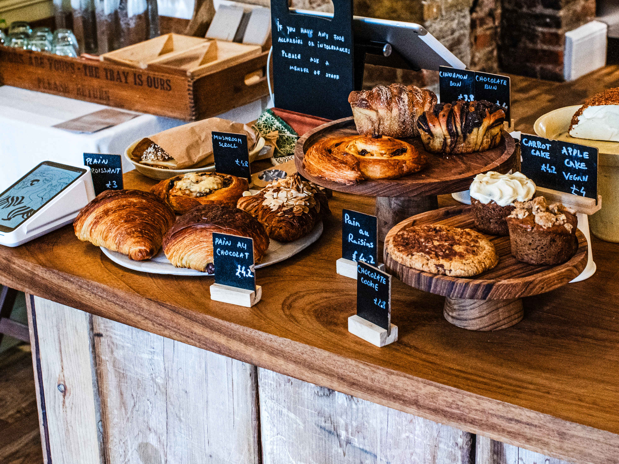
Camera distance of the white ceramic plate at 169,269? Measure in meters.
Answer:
It's 1.787 m away.
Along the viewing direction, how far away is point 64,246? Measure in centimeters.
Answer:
Maybe 188.7 cm.
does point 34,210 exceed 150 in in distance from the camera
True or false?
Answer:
false
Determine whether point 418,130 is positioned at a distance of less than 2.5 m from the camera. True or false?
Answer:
true
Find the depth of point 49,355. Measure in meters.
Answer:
It's 1.955 m away.
